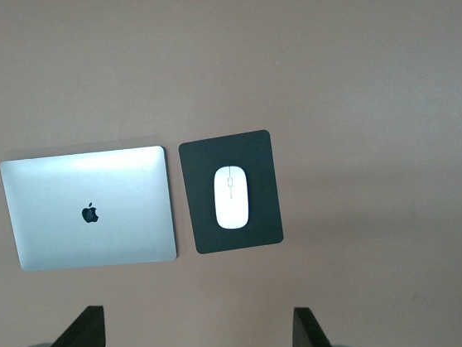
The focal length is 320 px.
- When sorting by increasing size, is it an error if the silver laptop comes later than the mouse?
[A] no
[B] yes
- [A] no
- Sweeping the mouse farther from the silver laptop: fingers go on which side of the mouse, right or left, in the camera view?
[A] right
[B] left
- [B] left
- Which direction, right or left as seen in the image, should the silver laptop be nudged to get it farther from the mouse?
[A] right
[B] left
- [B] left
- If told to leave out the wider object, which of the silver laptop or the mouse would you keep?
[A] the silver laptop
[B] the mouse
- [B] the mouse
